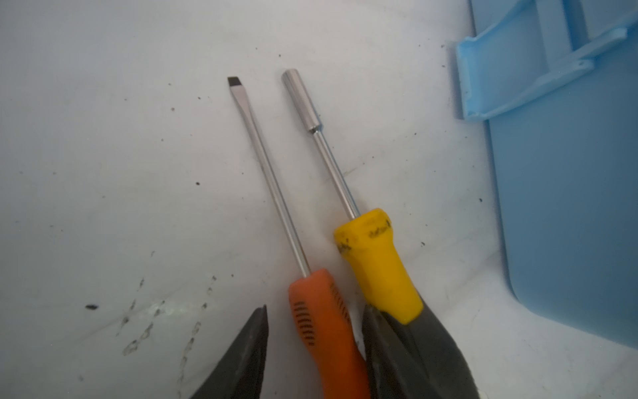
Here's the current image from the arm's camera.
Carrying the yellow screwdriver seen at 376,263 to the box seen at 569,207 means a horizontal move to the right in the frame.
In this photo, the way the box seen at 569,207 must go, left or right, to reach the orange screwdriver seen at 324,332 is left.
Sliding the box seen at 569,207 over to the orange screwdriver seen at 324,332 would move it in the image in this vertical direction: down.
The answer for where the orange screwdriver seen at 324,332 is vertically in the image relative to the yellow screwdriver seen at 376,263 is down.
